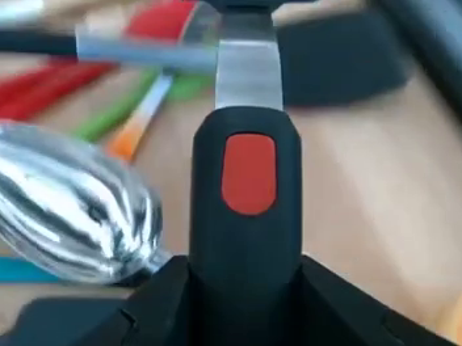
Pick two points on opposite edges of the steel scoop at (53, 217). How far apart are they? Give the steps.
Actual size ≈ 7.0 cm
Edge pixels: (27, 258), (98, 147)
Apparent size = sqrt((98 - 27)^2 + (258 - 147)^2) = 132 px
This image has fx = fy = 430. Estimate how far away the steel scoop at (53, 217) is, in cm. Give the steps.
Distance = focal length * actual size / apparent size = 430 * 7.0 / 132 = 22.8 cm
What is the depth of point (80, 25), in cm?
31.7
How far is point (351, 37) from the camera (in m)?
0.313
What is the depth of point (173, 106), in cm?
29.1
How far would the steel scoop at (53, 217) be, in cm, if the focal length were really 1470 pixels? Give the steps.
Distance = focal length * actual size / apparent size = 1470 * 7.0 / 132 = 78.0 cm
